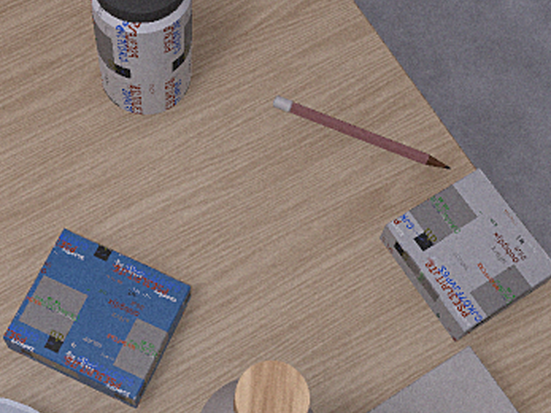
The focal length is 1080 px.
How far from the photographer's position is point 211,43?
2.489ft

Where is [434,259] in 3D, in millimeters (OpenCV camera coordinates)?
(99, 33, 683)

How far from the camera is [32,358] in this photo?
0.660 metres

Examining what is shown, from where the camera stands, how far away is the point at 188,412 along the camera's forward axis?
66.1 centimetres

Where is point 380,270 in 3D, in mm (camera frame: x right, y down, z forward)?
(68, 41, 705)

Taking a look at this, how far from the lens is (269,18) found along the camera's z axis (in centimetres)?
77.0

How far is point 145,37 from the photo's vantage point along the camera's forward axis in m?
0.633

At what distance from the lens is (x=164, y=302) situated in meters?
0.657

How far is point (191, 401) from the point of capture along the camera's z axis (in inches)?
26.14

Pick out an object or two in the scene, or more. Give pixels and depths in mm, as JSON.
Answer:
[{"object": "pencil", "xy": [356, 132], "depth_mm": 732}, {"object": "box", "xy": [467, 253], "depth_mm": 686}, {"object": "jar", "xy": [142, 21], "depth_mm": 621}]

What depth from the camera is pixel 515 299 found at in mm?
681
